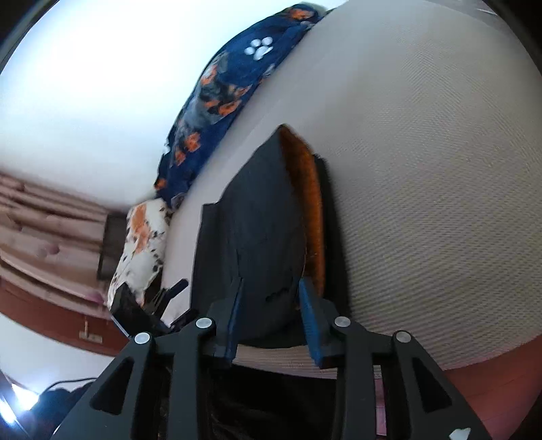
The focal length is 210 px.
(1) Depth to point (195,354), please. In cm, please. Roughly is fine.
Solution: 6 cm.
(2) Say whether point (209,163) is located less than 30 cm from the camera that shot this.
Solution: No.
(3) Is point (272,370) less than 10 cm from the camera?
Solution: No.
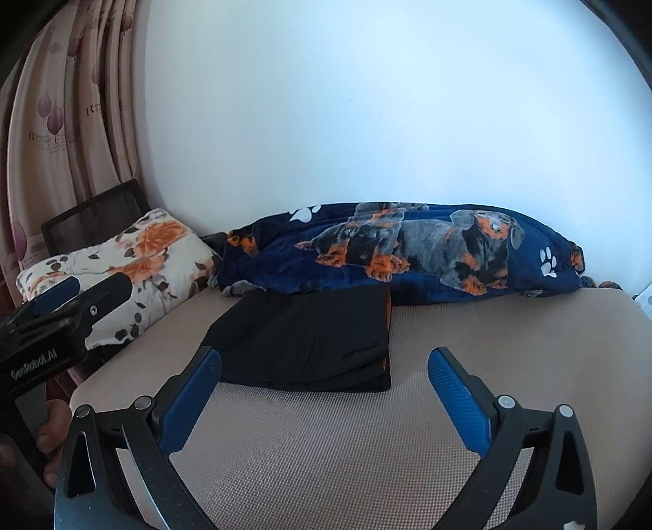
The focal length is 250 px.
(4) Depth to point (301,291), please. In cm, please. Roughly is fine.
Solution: 51 cm.
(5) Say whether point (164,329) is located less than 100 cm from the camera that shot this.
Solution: Yes.
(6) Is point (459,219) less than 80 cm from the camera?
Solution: Yes.
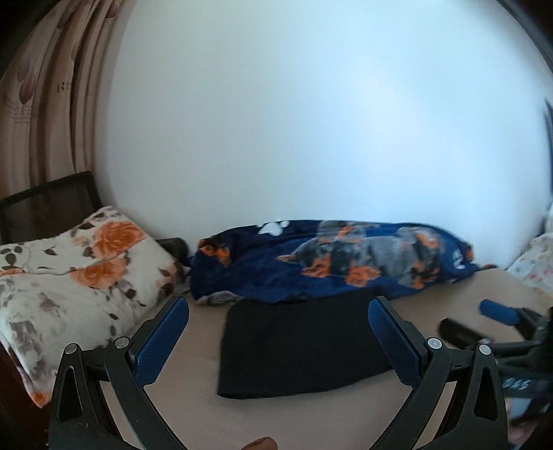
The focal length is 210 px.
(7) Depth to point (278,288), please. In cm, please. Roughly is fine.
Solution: 47 cm.
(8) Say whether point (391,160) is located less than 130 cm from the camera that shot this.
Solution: Yes.
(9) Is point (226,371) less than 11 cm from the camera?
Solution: No.
